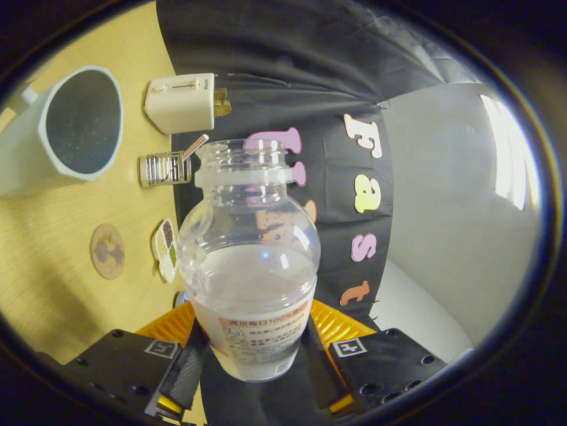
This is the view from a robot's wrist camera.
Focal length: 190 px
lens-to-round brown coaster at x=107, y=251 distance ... 16.0 cm.
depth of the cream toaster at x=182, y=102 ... 29.0 cm.
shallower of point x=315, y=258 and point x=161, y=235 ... Point x=315, y=258.
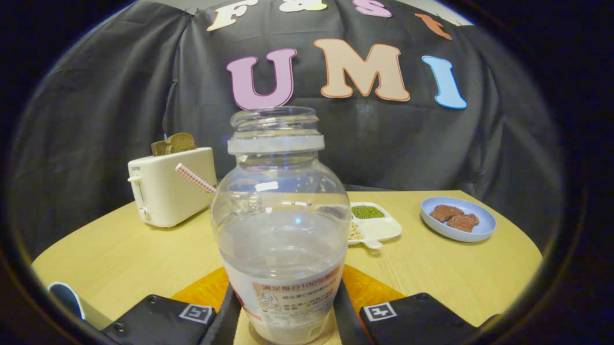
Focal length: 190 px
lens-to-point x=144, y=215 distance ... 26.5 cm.
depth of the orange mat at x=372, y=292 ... 8.3 cm.
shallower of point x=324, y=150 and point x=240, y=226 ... Point x=240, y=226.
